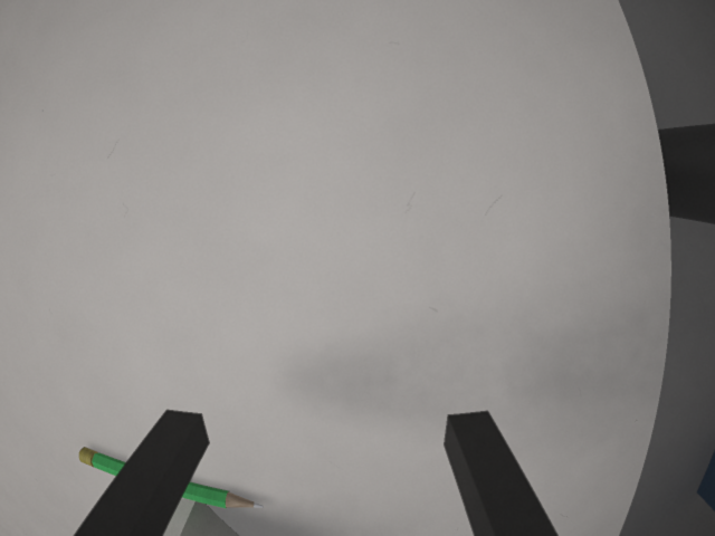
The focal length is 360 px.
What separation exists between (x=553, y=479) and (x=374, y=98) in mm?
191

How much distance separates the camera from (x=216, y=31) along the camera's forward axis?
9.8 centimetres

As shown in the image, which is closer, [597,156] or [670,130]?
[597,156]

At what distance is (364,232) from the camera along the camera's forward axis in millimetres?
114

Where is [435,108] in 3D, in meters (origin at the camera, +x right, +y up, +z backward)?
(0.025, 0.051, -0.105)

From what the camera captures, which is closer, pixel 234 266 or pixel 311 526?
pixel 234 266

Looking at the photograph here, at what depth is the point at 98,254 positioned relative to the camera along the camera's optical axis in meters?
0.11

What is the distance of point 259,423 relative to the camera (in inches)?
5.10

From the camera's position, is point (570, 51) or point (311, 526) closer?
point (570, 51)

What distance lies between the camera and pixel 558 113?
0.344 feet

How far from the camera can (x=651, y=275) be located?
0.389 feet

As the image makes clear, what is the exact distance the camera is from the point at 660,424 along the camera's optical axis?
917 millimetres

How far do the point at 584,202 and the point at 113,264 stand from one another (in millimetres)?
178

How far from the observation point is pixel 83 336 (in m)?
0.12

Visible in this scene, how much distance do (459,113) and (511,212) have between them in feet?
0.12

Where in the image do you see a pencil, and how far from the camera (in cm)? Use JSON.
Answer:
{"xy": [191, 493], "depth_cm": 13.0}

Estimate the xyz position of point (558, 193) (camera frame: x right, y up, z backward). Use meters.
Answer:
(0.071, 0.026, -0.111)

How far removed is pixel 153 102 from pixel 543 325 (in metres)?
0.16
